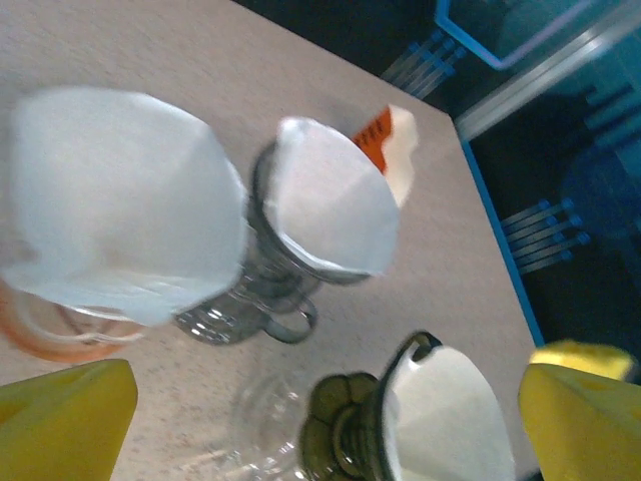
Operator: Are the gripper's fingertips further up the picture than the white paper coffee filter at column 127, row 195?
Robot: No.
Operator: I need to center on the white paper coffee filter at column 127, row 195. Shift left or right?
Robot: Left, that's it.
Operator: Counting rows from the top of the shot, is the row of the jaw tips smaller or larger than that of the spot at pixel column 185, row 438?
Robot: The row number is smaller for the jaw tips.
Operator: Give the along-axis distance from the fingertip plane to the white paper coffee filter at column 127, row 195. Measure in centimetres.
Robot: About 12.0 cm along the axis.
